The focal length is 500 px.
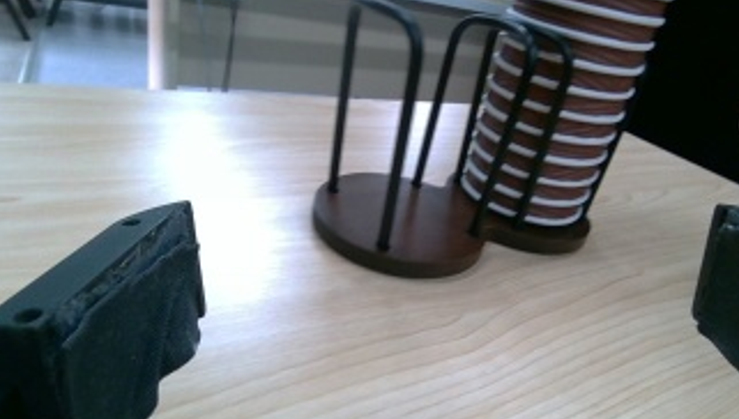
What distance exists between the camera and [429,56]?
1.797 metres

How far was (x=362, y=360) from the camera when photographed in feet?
0.690

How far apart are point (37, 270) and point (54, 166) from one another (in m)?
0.106

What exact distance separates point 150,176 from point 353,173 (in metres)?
0.137

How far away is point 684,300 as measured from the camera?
0.985 feet

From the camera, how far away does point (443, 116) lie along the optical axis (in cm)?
56.0

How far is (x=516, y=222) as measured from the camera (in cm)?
31.4

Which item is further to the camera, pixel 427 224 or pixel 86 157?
pixel 86 157

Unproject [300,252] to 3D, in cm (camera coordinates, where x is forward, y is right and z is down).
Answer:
(27.3, -3.7, 2.3)

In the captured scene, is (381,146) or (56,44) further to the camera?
(56,44)

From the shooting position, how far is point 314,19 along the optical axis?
155.9 cm

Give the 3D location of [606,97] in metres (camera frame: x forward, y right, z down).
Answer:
(0.277, 0.135, -0.064)

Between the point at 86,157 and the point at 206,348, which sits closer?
the point at 206,348

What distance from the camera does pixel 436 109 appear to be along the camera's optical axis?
325 millimetres

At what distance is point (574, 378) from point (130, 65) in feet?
9.499

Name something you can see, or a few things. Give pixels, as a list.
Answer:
- holder [404, 224]

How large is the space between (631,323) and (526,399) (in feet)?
0.339

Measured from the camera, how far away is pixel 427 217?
12.15 inches
